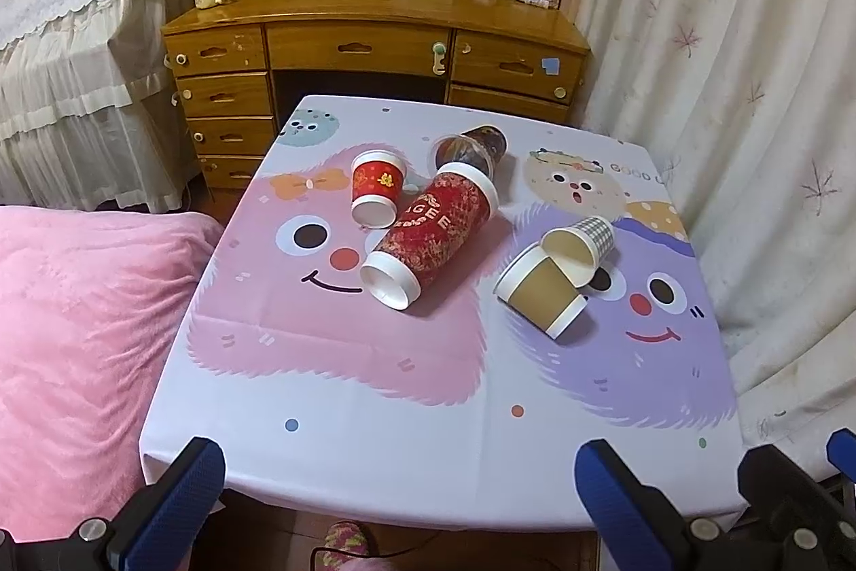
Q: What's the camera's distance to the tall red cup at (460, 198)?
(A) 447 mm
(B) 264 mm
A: (A)
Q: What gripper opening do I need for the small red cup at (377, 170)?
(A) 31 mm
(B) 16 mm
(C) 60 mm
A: (C)
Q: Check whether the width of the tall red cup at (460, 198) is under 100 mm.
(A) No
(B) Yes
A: (B)
